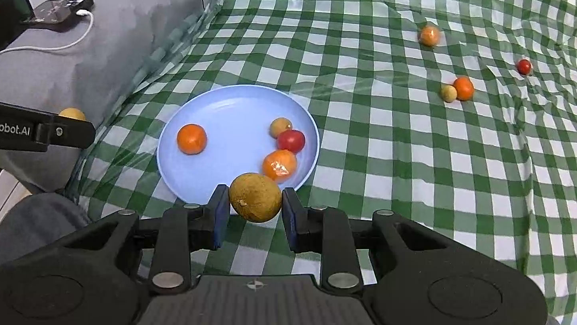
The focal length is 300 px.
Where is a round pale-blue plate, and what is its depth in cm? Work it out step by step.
Location: (235, 116)
Endpoints: (157, 154), (317, 128)
Apparent size = √((317 - 157)² + (154 - 128)²) = 162 px
Real size ≈ 20.0 cm
Depth = focal length · real size / apparent size = 300 · 20.0 / 162 = 37.0 cm
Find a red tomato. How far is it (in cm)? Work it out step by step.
Location: (290, 139)
Endpoints: (278, 136), (304, 144)
Apparent size = √((304 - 278)² + (144 - 136)²) = 27 px
Real size ≈ 3.3 cm
Depth = focal length · real size / apparent size = 300 · 3.3 / 27 = 36.7 cm
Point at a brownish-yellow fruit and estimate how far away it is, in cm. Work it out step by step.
Location: (255, 195)
Endpoints: (255, 173), (255, 222)
Apparent size = 222 - 173 = 49 px
Real size ≈ 2.4 cm
Depth = focal length · real size / apparent size = 300 · 2.4 / 49 = 14.7 cm
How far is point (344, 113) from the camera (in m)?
0.41
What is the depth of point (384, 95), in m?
0.42
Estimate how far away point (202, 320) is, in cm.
4.6
